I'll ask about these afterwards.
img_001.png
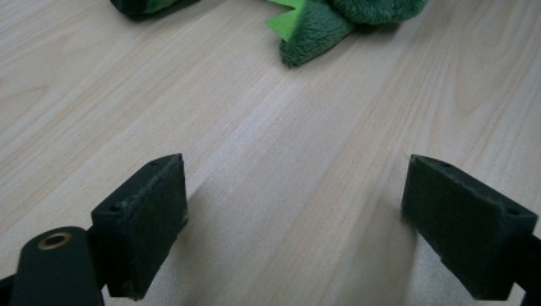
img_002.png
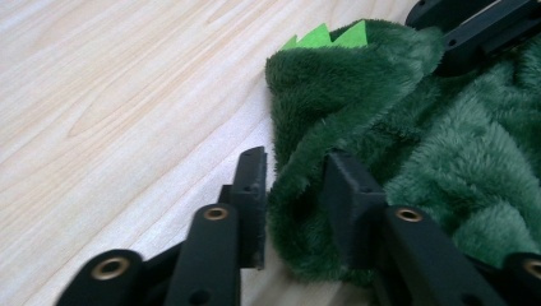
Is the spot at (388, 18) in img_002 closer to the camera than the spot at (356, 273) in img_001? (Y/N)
N
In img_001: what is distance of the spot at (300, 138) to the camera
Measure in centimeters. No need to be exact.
approx. 12 centimetres
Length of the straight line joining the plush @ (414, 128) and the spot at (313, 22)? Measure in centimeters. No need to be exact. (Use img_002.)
approx. 9 centimetres
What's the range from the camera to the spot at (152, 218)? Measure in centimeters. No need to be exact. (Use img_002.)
approx. 12 centimetres
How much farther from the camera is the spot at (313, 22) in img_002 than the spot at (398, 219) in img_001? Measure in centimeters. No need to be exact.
7 centimetres
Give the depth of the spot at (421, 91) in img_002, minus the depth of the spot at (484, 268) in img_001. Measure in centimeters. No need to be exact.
8 centimetres
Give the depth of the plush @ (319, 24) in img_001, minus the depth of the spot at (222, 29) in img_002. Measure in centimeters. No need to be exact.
-4 centimetres
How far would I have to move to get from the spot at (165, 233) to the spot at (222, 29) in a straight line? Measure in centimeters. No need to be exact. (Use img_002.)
approx. 12 centimetres
